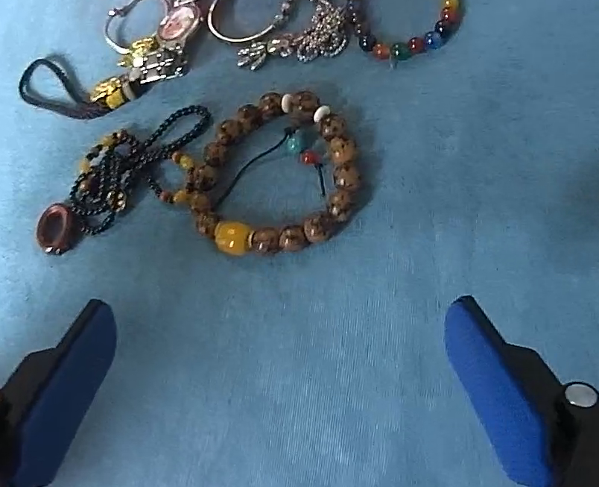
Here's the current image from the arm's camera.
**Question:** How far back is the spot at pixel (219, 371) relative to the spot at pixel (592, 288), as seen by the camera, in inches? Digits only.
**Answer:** 1.6

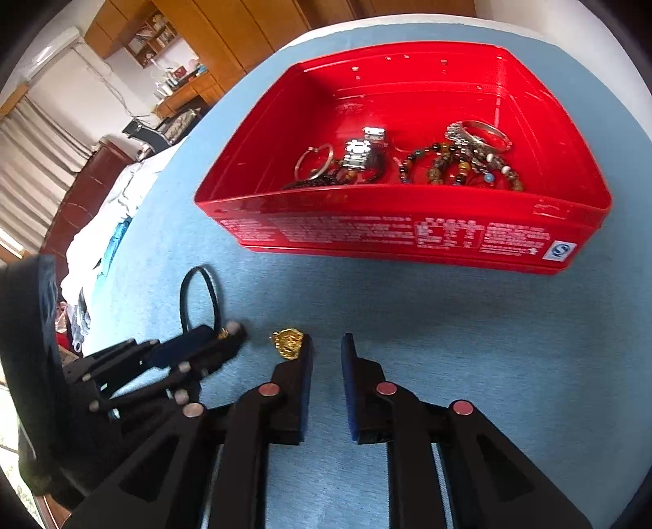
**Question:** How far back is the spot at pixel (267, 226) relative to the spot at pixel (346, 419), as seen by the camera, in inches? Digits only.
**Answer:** 1.0

